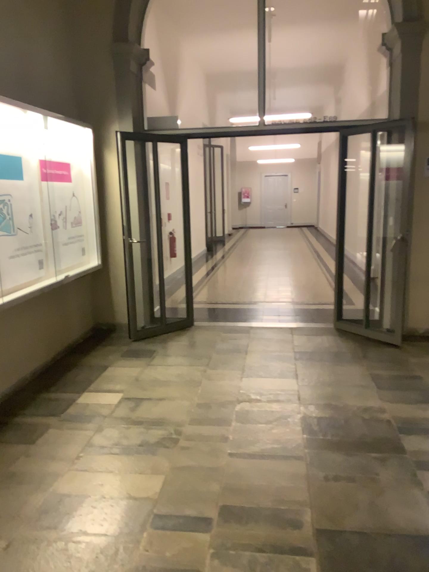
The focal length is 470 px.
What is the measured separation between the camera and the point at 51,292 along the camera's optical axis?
13.3ft

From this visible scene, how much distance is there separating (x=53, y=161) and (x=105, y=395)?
2.05 m

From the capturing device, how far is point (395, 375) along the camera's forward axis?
383cm

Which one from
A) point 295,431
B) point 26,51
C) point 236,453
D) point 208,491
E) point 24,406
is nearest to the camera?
point 208,491

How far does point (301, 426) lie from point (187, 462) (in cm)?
81

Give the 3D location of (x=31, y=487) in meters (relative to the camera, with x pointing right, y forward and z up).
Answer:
(-0.98, 2.51, -1.11)

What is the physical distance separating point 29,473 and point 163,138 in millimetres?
3422

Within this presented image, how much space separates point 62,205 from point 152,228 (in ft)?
3.49

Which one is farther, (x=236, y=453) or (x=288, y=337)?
(x=288, y=337)

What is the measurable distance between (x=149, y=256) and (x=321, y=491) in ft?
10.4

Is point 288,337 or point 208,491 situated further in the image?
point 288,337

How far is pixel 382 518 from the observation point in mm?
2168

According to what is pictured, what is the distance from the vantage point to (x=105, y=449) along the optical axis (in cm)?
286

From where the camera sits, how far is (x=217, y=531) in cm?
213

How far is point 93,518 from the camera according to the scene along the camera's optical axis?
2.25 meters

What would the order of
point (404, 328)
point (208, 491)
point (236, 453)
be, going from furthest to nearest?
point (404, 328), point (236, 453), point (208, 491)

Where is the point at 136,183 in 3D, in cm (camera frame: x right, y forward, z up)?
(-77, 463, 96)

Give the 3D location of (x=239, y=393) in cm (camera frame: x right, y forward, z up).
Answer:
(20, 358, -87)

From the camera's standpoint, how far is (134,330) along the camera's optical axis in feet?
16.3

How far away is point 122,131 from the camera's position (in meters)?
4.60

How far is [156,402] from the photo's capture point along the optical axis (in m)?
3.47

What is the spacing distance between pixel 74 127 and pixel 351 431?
135 inches

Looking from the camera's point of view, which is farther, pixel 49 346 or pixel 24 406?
pixel 49 346
